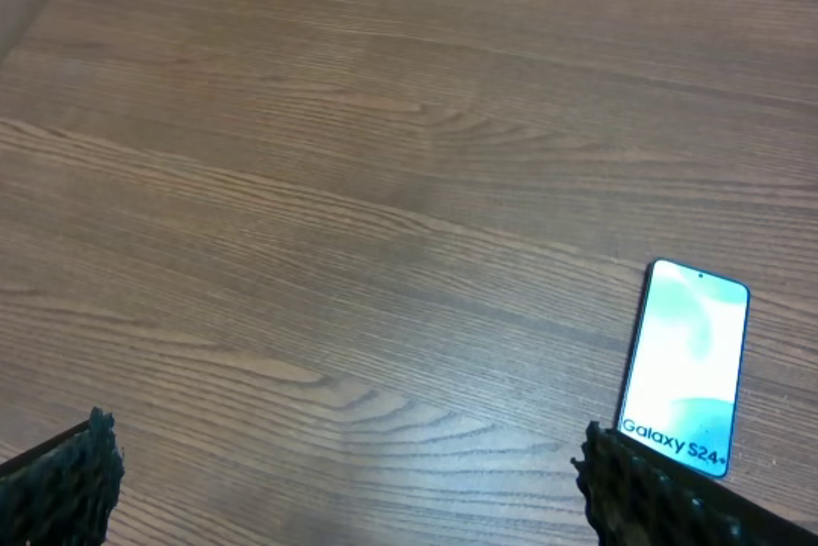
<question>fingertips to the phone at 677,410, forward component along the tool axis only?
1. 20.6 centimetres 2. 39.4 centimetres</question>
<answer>1.</answer>
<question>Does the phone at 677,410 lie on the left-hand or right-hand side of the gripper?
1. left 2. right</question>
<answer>2.</answer>
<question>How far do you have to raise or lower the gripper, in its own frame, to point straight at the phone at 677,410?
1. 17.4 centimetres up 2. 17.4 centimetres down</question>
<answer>2.</answer>
